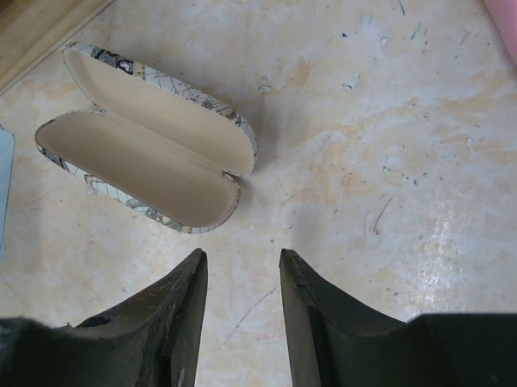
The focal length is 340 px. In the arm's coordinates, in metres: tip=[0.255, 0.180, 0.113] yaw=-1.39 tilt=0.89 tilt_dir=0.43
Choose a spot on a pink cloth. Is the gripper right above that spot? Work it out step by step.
Pink cloth: pixel (512, 12)
Where the gripper would land: (288, 234)
Gap right in the picture ≈ 0.127 m
Gap up in the picture ≈ 0.128 m
Picture right, in the arm's axes = (cos(yaw), sin(yaw)) = (cos(-1.39), sin(-1.39)) = (0.180, -0.984)
Picture up, in the arm's axes = (-sin(yaw), cos(yaw)) = (0.984, 0.180)
Move = gap right × picture right + gap up × picture up = 0.127 × (0.180, -0.984) + 0.128 × (0.984, 0.180) = (0.149, -0.102) m
Target = tip + move = (0.255, 0.180) + (0.149, -0.102) = (0.404, 0.078) m
Length of the move = √(0.149² + (-0.102)²) = 0.181 m
Lined up (within 0.02 m)? 0.181 ≥ 0.02, so no
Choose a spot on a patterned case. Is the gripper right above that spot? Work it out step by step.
Patterned case: pixel (168, 83)
Where the gripper would land: (288, 234)
Gap right in the picture ≈ -0.066 m
Gap up in the picture ≈ 0.095 m
Picture right, in the arm's axes = (cos(yaw), sin(yaw)) = (cos(-1.39), sin(-1.39)) = (0.180, -0.984)
Picture up, in the arm's axes = (-sin(yaw), cos(yaw)) = (0.984, 0.180)
Move = gap right × picture right + gap up × picture up = -0.066 × (0.180, -0.984) + 0.095 × (0.984, 0.180) = (0.082, 0.082) m
Target = tip + move = (0.255, 0.180) + (0.082, 0.082) = (0.337, 0.262) m
Length of the move = √(0.082² + 0.082²) = 0.116 m
Lined up (within 0.02 m)? 0.116 ≥ 0.02, so no
